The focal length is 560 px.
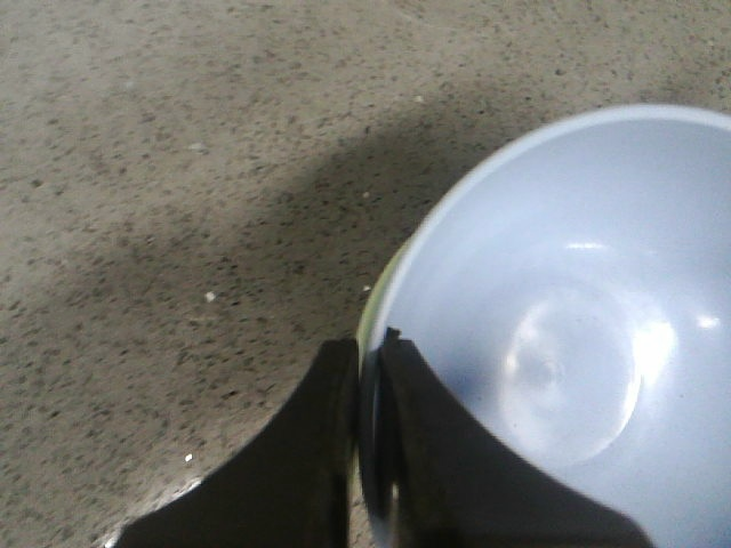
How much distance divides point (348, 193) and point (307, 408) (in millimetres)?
161

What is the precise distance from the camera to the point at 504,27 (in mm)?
267

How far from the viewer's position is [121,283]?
0.221 meters

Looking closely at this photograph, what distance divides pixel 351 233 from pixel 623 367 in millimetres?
117

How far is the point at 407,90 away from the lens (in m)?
0.254

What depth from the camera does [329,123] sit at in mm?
244

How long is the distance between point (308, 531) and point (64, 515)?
196 millimetres

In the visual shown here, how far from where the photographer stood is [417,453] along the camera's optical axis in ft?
0.252

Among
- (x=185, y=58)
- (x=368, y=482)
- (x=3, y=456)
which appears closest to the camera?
(x=368, y=482)

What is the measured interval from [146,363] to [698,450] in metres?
0.191

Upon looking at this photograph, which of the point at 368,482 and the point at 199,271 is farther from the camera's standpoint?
the point at 199,271

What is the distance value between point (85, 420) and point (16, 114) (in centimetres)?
12.1

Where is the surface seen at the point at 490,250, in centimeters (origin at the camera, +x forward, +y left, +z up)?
(15.8, -3.5, -0.1)

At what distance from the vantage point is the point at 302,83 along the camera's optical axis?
0.800 ft

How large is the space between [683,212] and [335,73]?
15.2 centimetres

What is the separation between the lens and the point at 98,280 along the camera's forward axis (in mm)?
219

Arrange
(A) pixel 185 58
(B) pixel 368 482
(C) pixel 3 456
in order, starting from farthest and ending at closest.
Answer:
(A) pixel 185 58 > (C) pixel 3 456 > (B) pixel 368 482

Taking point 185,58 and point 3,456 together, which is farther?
point 185,58

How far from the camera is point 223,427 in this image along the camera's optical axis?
8.76 inches

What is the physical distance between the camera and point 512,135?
0.262 metres

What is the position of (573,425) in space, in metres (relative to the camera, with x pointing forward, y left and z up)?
(0.173, -0.064, -0.054)

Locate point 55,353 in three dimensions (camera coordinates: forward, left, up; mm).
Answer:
(213, 117, -40)
